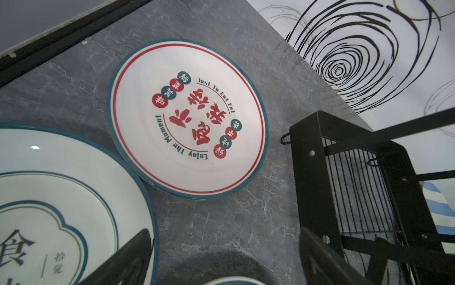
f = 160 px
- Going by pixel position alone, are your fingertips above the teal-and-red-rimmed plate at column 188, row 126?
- No.
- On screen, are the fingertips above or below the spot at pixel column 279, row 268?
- The fingertips appear above the spot at pixel column 279, row 268 in the camera image.
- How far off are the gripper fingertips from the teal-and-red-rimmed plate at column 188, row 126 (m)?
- About 0.141 m.
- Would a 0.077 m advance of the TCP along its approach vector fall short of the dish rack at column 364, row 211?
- yes
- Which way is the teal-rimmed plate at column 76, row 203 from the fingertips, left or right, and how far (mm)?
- I'd say 130 mm to the left.
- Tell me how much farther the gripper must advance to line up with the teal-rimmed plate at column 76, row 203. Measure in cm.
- The teal-rimmed plate at column 76, row 203: 3.9 cm.
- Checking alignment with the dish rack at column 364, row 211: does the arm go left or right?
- I'd say right.
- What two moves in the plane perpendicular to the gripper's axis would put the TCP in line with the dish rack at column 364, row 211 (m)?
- Move 0.279 m to the right and 0.171 m down.
